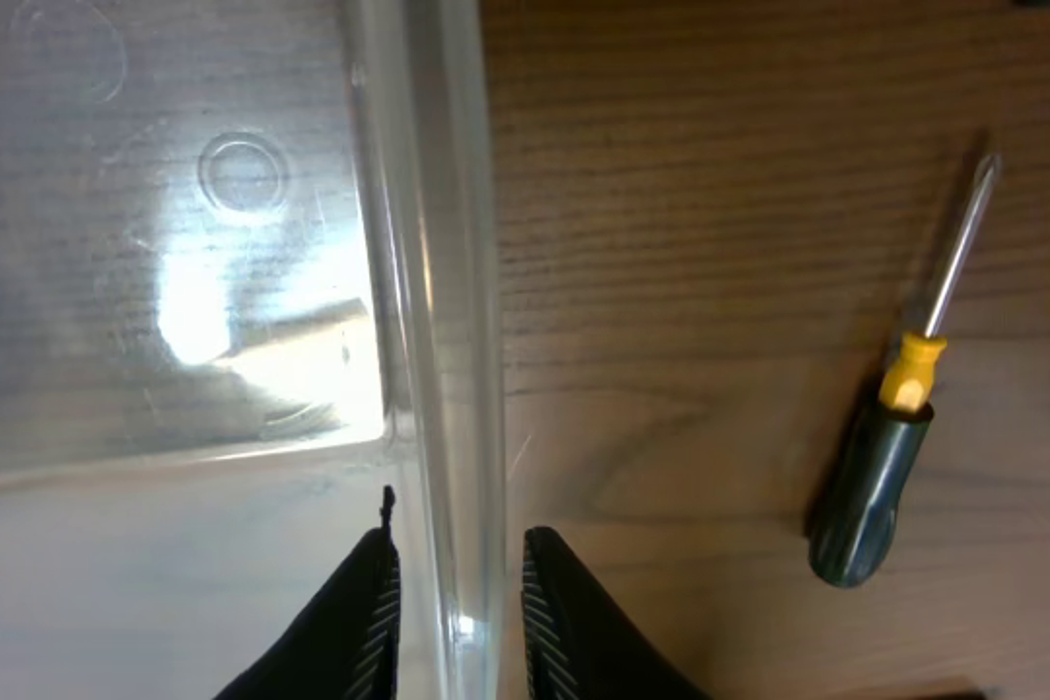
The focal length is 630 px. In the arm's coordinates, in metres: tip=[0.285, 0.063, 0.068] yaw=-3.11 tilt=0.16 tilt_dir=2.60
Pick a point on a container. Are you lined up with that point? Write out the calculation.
Container: at (174, 343)
Spot straight below the gripper: (418, 324)
Offset right in the image ≈ -0.063 m
Offset up in the image ≈ -0.002 m
Image right, in the arm's axes = (cos(yaw), sin(yaw)) = (cos(-3.11), sin(-3.11)) = (-1.000, -0.032)
Image up, in the arm's axes = (-sin(yaw), cos(yaw)) = (0.032, -1.000)
Move = offset right · image right + offset up · image up = -0.063 · (-1.000, -0.032) + (-0.002) · (0.032, -1.000) = (0.063, 0.004) m
Goal = tip + move = (0.285, 0.063) + (0.063, 0.004) = (0.348, 0.067) m
Length of the move = √(0.063² + 0.004²) = 0.063 m
Lined up (within 0.02 m)? 0.063 ≥ 0.02, so no
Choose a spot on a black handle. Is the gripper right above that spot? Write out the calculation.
Black handle: at (856, 514)
Spot straight below the gripper: (418, 324)
Offset right in the image ≈ 0.138 m
Offset up in the image ≈ -0.069 m
Image right, in the arm's axes = (cos(yaw), sin(yaw)) = (cos(-3.11), sin(-3.11)) = (-1.000, -0.032)
Image up, in the arm's axes = (-sin(yaw), cos(yaw)) = (0.032, -1.000)
Move = offset right · image right + offset up · image up = 0.138 · (-1.000, -0.032) + (-0.069) · (0.032, -1.000) = (-0.140, 0.065) m
Goal = tip + move = (0.285, 0.063) + (-0.140, 0.065) = (0.145, 0.128) m
Length of the move = √((-0.140)² + 0.065²) = 0.154 m
Lined up (within 0.02 m)? 0.154 ≥ 0.02, so no
